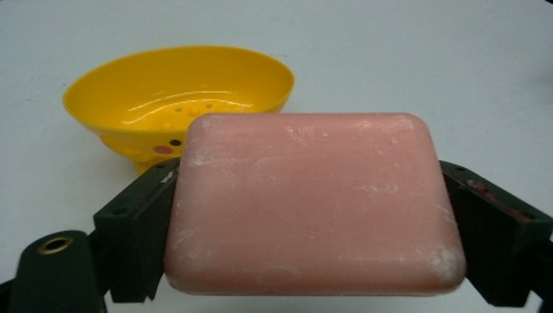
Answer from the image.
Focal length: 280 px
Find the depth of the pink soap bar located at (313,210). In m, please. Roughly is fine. 0.07 m.
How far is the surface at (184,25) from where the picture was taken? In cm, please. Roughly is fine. 30 cm.
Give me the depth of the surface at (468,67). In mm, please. 304 mm.
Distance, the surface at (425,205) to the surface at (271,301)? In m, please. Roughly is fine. 0.11 m.
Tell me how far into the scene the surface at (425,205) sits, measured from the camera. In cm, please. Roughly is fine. 7 cm.
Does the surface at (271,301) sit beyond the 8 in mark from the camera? Nope.
